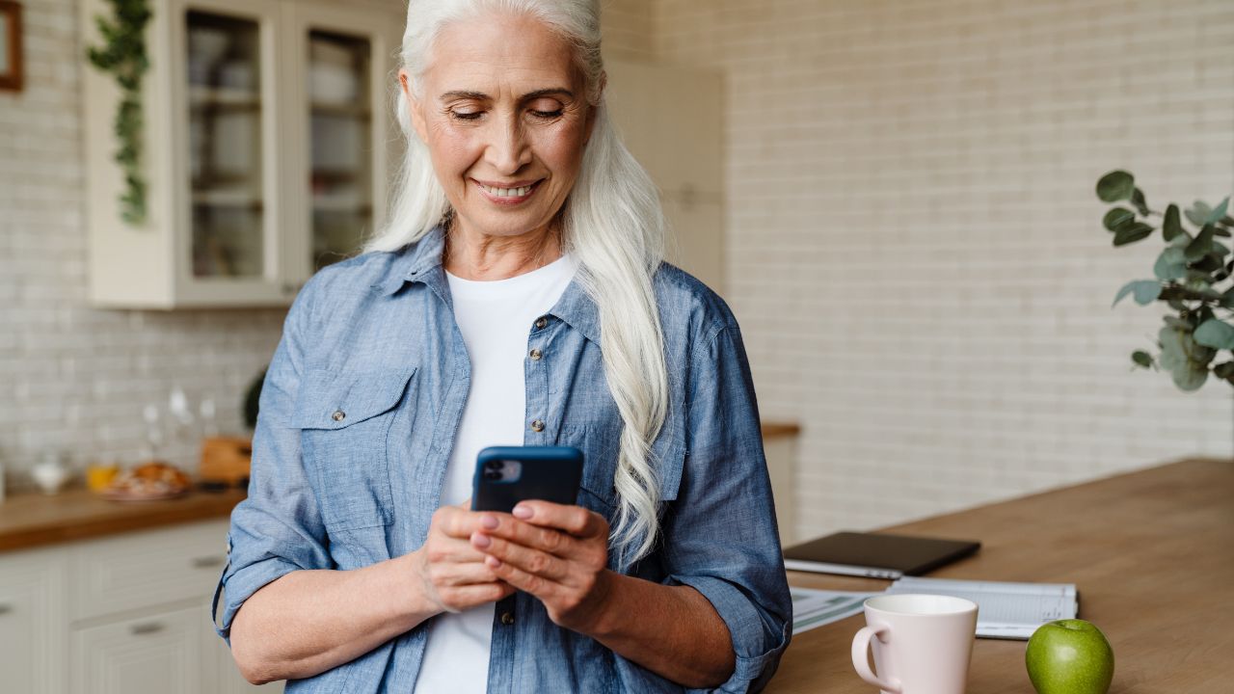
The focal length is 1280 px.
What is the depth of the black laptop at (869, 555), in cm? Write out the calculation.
Edges: (786, 548), (955, 562)
Physical size ~ 29.7 cm
Size in pixels = sqrt((955 - 786)**2 + (562 - 548)**2) = 170 px
Depth = focal length * physical size / size in pixels = 1280 * 29.7 / 170 = 223.6 cm
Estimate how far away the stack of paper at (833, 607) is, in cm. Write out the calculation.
Edges: (790, 592), (877, 592)
Physical size ~ 13.2 cm
Size in pixels = 877 - 790 = 87 px
Depth = focal length * physical size / size in pixels = 1280 * 13.2 / 87 = 194.2 cm
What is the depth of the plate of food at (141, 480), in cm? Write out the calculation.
Edges: (101, 491), (192, 486)
Physical size ~ 25.0 cm
Size in pixels = sqrt((192 - 101)**2 + (491 - 486)**2) = 91 px
Depth = focal length * physical size / size in pixels = 1280 * 25.0 / 91 = 351.6 cm
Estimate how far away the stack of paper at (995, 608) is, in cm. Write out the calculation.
Edges: (885, 592), (1078, 599)
Physical size ~ 28.1 cm
Size in pixels = sqrt((1078 - 885)**2 + (599 - 592)**2) = 193 px
Depth = focal length * physical size / size in pixels = 1280 * 28.1 / 193 = 186.4 cm
